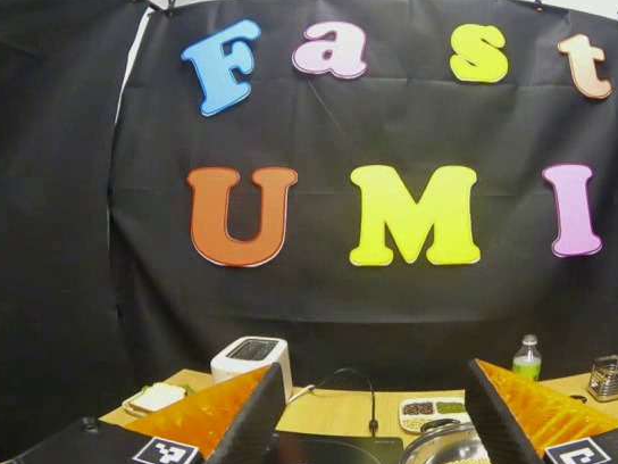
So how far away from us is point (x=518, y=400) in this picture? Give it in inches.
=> 4 inches
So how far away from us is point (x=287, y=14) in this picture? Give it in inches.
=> 39 inches
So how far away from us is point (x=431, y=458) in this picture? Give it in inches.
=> 16 inches
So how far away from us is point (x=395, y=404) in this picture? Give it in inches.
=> 28 inches
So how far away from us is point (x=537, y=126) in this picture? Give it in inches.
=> 33 inches
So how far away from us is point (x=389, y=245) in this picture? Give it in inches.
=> 36 inches
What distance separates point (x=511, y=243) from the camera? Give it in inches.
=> 33 inches
